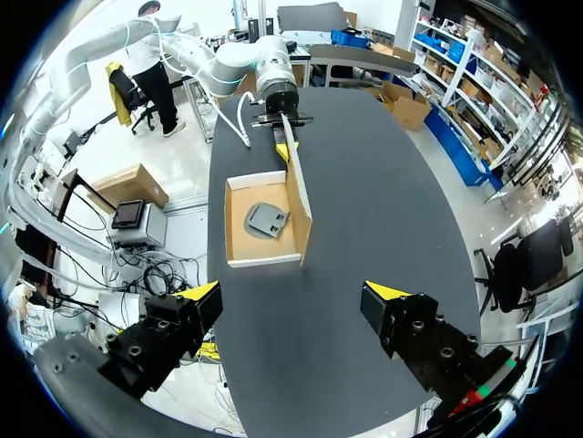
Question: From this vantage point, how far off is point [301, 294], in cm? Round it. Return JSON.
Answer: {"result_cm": 36}

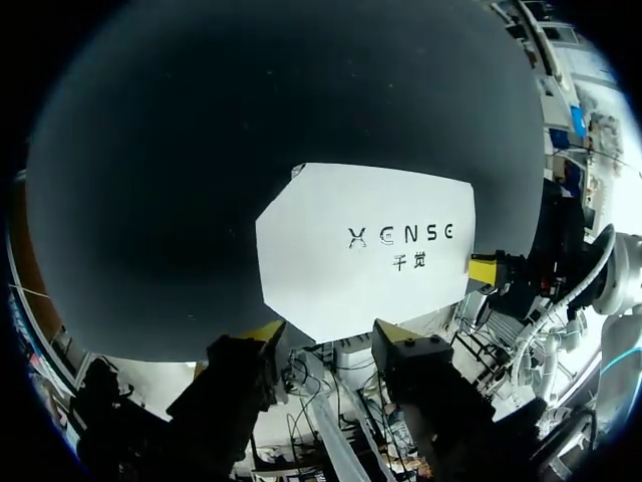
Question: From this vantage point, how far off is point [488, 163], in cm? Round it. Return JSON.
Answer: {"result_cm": 25}

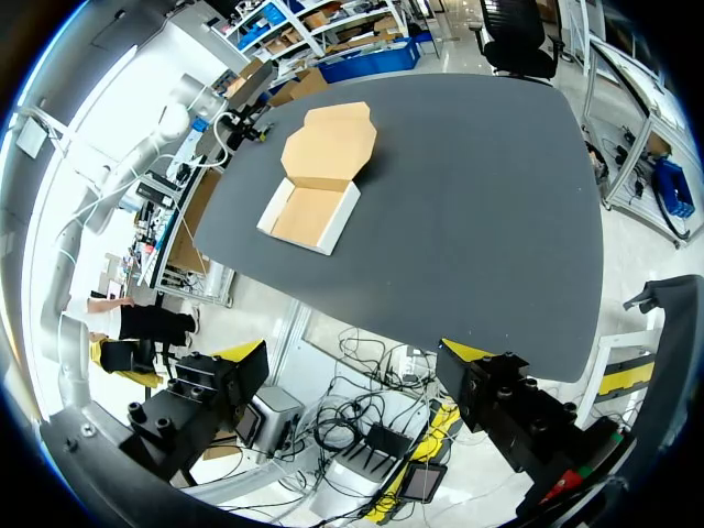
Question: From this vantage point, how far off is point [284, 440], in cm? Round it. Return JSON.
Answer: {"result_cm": 93}

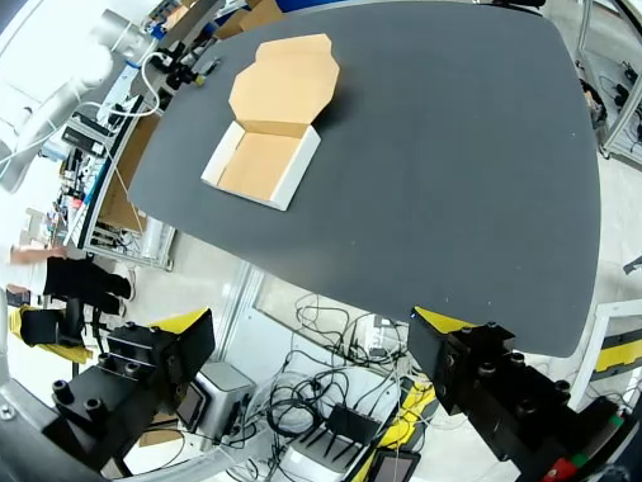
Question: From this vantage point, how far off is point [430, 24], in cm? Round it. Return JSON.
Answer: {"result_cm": 39}

